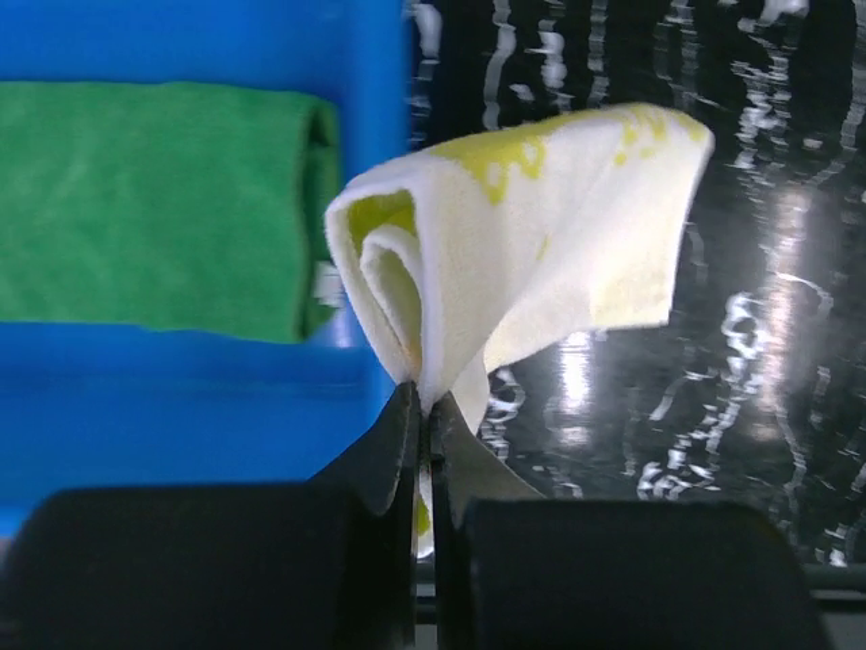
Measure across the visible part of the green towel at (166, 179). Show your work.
Actual size: about 14.7 cm
Edges: (155, 328), (174, 84)
Size in the image = sqrt((174 - 155)^2 + (328 - 84)^2) = 245 px
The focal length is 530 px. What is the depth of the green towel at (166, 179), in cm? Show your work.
Depth = focal length * actual size / size in the image = 530 * 14.7 / 245 = 31.8 cm
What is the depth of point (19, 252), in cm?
32.6
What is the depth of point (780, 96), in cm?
29.0
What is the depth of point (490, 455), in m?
0.093
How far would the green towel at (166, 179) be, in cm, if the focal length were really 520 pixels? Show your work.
Depth = focal length * actual size / size in the image = 520 * 14.7 / 245 = 31.2 cm
